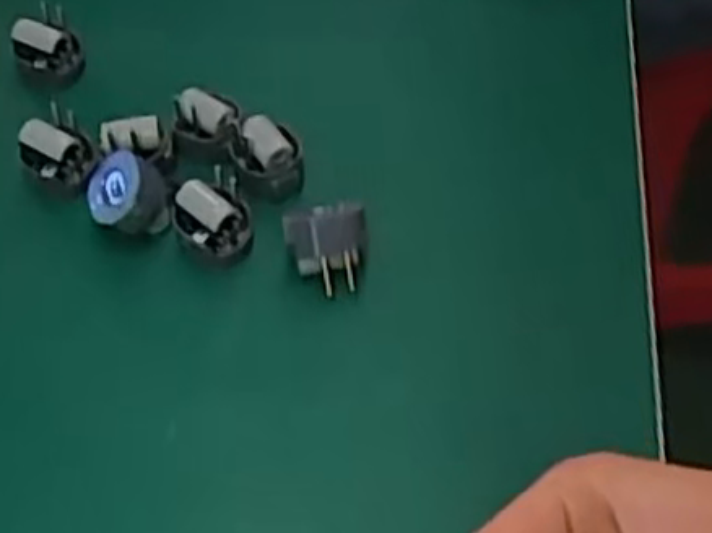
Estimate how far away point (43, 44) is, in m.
0.454
